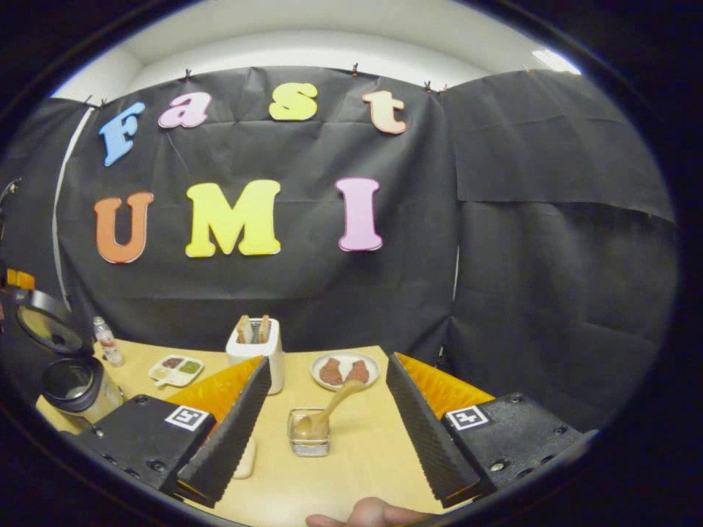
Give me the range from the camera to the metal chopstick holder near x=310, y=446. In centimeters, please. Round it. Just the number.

29

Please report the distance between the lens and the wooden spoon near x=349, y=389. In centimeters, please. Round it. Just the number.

35

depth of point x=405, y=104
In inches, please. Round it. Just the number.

36

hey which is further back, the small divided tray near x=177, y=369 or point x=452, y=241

point x=452, y=241

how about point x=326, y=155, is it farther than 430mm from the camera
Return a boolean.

true

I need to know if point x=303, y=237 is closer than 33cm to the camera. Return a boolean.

false

